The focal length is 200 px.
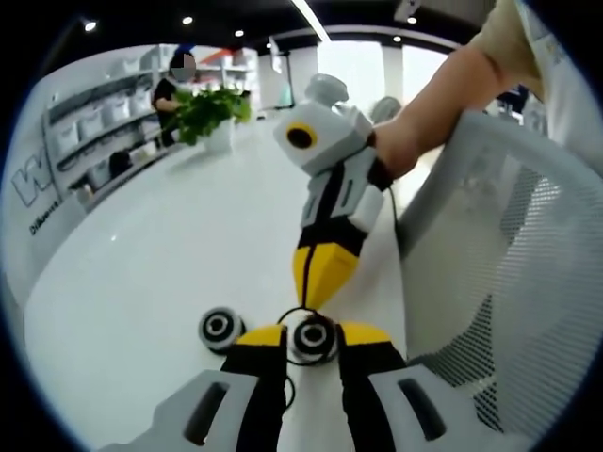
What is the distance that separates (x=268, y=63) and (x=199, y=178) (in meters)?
5.087

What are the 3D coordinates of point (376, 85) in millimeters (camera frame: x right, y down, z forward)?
(1680, -3606, 3751)

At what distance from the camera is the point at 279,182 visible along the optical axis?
401mm

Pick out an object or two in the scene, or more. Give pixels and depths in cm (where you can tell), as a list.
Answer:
- wheel (313, 337): 13.6 cm
- thin black rubber ring (301, 309)

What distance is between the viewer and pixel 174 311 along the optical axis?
17.6 cm

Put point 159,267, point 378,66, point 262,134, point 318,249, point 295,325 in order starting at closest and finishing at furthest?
point 318,249
point 295,325
point 159,267
point 262,134
point 378,66

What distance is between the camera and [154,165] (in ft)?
2.910

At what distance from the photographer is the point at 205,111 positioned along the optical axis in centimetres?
57.2

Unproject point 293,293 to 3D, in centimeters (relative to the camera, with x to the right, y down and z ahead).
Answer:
(-1.4, 6.1, 19.3)

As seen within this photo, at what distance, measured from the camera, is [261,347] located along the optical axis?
0.078 metres

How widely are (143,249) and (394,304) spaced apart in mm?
389

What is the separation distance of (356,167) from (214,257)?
20.4 cm

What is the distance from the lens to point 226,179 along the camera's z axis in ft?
1.488

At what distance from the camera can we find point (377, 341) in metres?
0.081

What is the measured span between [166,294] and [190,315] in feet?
0.187

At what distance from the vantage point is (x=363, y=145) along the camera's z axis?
152 mm

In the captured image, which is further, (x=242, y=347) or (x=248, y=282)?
(x=248, y=282)

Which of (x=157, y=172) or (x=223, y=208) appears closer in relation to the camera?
(x=223, y=208)
